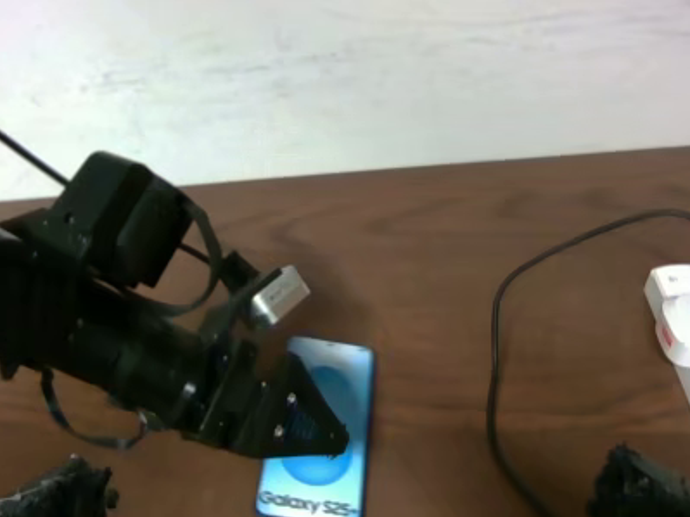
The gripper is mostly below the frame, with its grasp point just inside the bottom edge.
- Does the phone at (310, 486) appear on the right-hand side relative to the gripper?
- Nope.
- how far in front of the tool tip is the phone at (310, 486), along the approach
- 0.241 metres.
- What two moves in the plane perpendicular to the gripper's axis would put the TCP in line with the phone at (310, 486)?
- Left by 0.018 metres; down by 0.215 metres.
